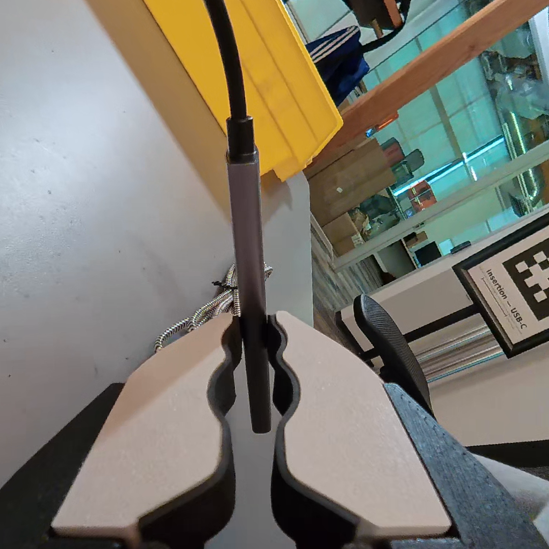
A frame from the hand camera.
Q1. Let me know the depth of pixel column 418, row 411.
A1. Approximately 8.2 centimeters.

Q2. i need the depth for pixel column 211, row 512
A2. Roughly 6.3 centimeters.

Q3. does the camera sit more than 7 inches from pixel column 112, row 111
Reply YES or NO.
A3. YES

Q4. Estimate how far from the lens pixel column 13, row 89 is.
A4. 18.4 centimeters.

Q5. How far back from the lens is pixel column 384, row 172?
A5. Roughly 466.7 centimeters.

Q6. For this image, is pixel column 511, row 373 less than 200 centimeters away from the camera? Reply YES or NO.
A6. NO

